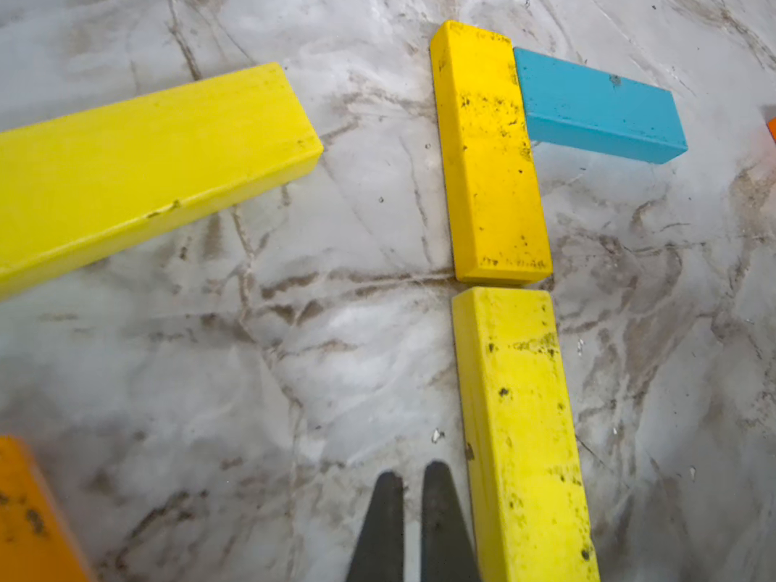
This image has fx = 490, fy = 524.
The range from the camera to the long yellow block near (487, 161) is one hundred sixty-four millimetres.
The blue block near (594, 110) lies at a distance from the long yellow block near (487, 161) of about sixty-three millimetres.
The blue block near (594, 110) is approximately thirty-three millimetres in width.
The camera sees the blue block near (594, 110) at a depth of one hundred ninety-six millimetres.
